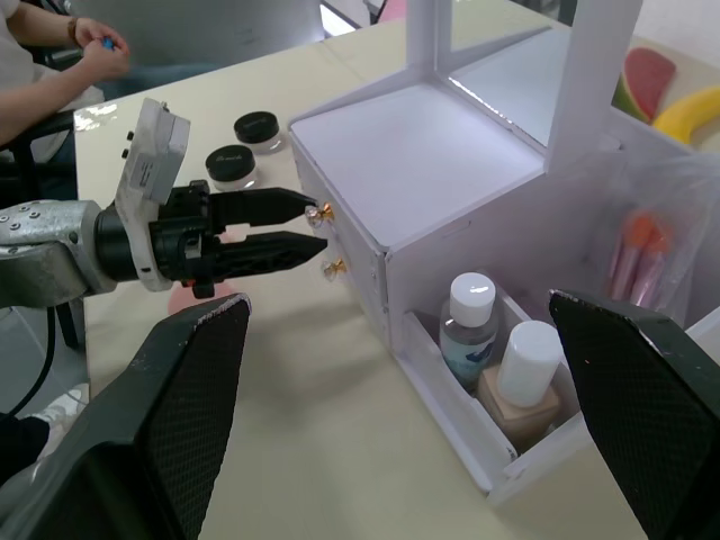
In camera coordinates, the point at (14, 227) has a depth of 25.2 centimetres.
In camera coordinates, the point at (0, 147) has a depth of 84.3 centimetres.
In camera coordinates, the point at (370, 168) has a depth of 29.4 centimetres.
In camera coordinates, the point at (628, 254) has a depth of 28.0 centimetres.
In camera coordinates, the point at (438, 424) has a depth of 29.9 centimetres.
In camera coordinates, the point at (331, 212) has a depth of 30.9 centimetres.
